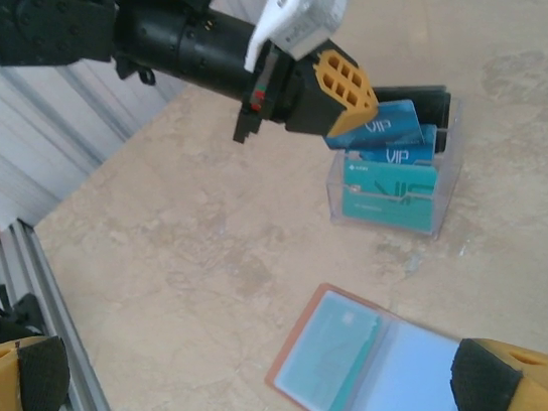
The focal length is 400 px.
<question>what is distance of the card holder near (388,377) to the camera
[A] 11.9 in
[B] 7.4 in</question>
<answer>A</answer>
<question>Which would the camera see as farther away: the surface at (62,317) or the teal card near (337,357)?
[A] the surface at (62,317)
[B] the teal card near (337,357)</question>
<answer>A</answer>
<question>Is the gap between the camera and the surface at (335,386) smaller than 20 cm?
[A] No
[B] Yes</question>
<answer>A</answer>
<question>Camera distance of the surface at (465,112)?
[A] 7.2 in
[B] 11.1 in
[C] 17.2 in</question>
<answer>C</answer>
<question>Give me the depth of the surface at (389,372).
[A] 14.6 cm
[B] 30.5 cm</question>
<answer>B</answer>
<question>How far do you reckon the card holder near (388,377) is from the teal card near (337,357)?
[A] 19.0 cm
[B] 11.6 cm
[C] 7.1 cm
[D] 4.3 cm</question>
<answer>D</answer>
